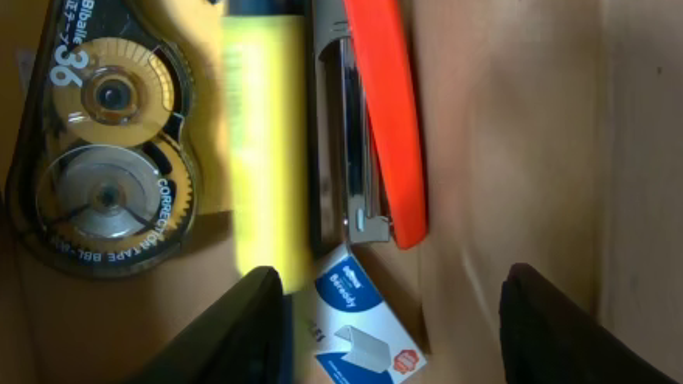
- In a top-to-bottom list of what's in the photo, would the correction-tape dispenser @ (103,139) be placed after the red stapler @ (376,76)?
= yes
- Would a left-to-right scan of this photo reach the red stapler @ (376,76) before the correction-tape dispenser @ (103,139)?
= no
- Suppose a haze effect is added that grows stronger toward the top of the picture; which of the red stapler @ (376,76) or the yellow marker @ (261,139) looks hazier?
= the red stapler
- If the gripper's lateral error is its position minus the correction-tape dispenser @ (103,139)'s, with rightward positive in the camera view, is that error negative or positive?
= positive
